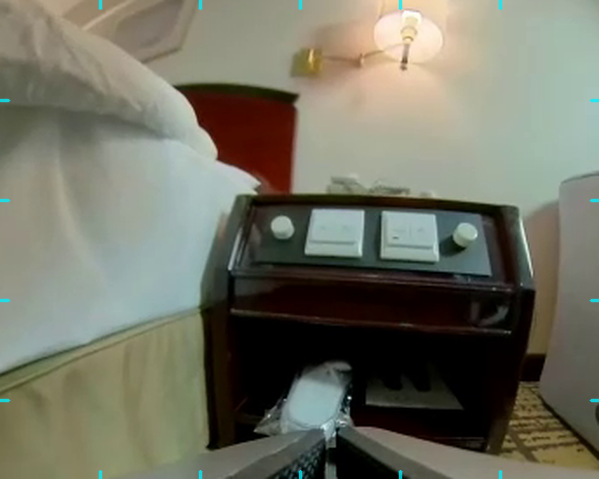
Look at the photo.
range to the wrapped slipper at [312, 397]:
37.9 cm
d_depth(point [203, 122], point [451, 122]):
21.0 cm
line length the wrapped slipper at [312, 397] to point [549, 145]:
118.9 cm
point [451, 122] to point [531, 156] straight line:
32.9 cm
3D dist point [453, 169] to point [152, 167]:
89.3 cm
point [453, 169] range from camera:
83.7 cm
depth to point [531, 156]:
77.0 cm
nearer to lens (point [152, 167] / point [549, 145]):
point [152, 167]
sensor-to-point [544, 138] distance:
76.3 cm
